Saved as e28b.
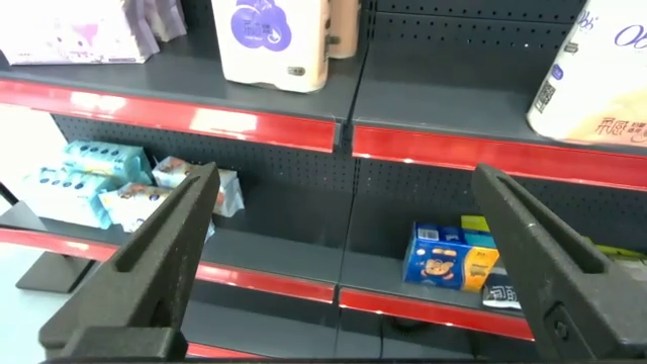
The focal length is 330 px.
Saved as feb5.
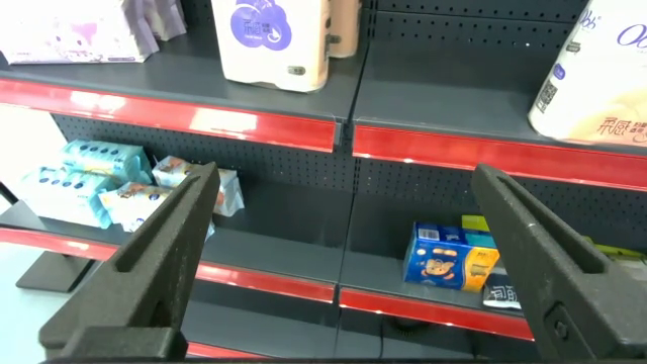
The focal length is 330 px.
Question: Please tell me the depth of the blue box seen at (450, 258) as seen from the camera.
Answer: 618 millimeters

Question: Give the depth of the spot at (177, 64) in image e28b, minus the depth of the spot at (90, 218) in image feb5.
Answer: -208 millimeters

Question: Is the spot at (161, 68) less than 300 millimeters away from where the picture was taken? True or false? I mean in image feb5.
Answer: false

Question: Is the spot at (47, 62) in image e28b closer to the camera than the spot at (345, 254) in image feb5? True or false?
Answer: true

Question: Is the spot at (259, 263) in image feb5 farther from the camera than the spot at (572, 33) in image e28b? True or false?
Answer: true

